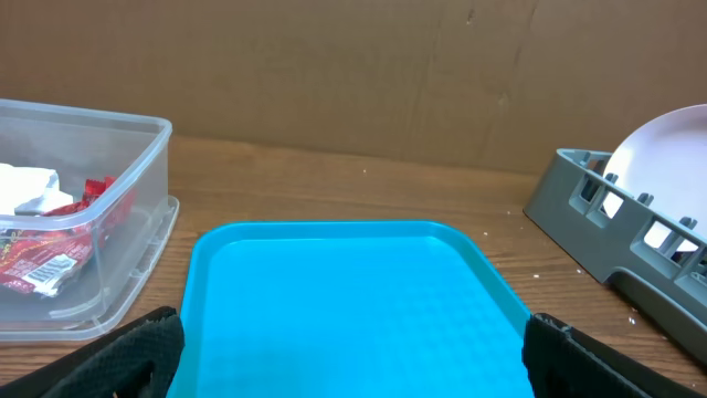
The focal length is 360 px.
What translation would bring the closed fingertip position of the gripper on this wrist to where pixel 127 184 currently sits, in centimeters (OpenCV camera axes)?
(-15.8, -4.5, 15.2)

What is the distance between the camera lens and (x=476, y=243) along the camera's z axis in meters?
0.450

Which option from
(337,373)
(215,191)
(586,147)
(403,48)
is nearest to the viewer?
(337,373)

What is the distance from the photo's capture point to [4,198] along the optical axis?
0.309 m

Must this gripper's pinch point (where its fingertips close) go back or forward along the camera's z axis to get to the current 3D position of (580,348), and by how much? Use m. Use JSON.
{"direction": "back", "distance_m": 0.022}

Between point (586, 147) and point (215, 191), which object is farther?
point (586, 147)

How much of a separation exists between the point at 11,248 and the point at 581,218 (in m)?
0.549

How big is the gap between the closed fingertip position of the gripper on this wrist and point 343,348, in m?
0.204

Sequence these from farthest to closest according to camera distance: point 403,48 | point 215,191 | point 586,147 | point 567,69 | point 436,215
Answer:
point 586,147
point 567,69
point 403,48
point 436,215
point 215,191

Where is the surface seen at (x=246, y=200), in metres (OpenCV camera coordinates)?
(-0.135, 0.000, 0.446)

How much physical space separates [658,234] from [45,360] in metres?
0.581

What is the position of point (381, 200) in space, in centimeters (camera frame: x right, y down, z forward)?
(3.6, 0.0, 50.3)

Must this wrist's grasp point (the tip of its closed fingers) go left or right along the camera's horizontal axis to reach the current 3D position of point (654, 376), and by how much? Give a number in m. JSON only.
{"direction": "right", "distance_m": 0.053}

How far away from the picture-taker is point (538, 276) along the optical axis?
16.16 inches

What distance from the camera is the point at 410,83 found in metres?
0.575

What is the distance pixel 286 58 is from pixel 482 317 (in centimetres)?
44.0

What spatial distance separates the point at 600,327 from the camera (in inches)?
14.00

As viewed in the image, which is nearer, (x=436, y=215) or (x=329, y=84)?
(x=436, y=215)

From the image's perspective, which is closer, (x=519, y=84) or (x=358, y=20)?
(x=358, y=20)

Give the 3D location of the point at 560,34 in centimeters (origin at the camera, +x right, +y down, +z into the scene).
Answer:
(32.4, -26.1, 56.1)

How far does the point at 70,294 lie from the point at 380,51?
479 millimetres

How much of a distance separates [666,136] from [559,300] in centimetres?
28.5

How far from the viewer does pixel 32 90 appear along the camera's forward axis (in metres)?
0.527

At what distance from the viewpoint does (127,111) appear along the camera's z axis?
55.3 centimetres

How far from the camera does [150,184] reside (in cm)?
31.4

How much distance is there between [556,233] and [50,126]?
0.611 m

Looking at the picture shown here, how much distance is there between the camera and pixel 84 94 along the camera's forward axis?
1.755 feet
